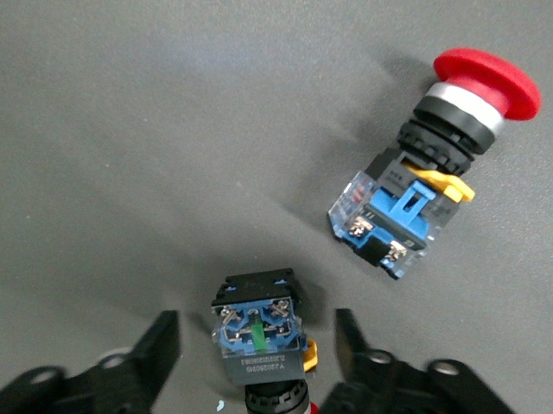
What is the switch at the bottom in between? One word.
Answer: Fingers
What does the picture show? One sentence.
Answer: Two push-button switch assemblies lie on a plain grey surface, one of them between the black fingers of a gripper.
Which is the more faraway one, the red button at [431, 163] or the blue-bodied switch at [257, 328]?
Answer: blue-bodied switch
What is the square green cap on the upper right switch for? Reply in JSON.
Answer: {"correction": "The cap on the upper right switch is round and red, not square and green."}
